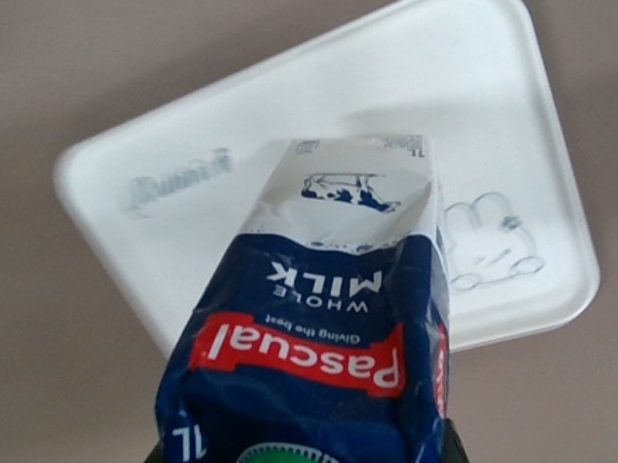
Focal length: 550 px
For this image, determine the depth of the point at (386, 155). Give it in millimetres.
230 mm

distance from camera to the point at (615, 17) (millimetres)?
264 mm

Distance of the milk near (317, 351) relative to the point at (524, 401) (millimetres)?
328 mm

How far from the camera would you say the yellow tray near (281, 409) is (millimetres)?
I can't answer that: there isn't a yellow tray in the photo.

